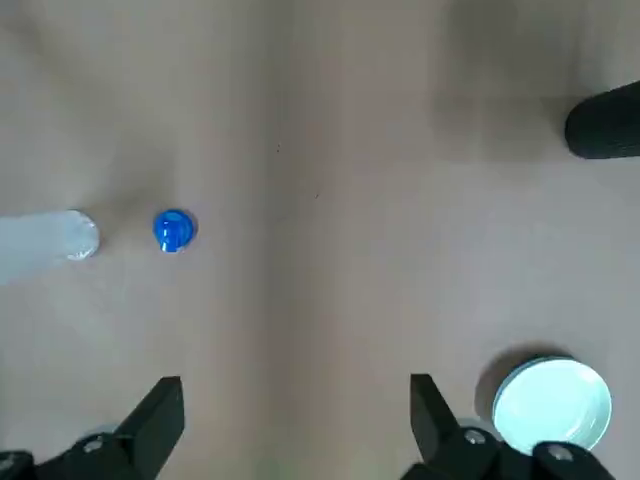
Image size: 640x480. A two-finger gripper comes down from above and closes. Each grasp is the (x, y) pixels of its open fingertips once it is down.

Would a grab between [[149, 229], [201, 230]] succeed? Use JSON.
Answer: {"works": true}

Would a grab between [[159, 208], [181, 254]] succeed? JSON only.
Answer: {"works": true}

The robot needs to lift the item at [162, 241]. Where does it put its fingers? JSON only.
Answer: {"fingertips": [[166, 205], [183, 254]]}

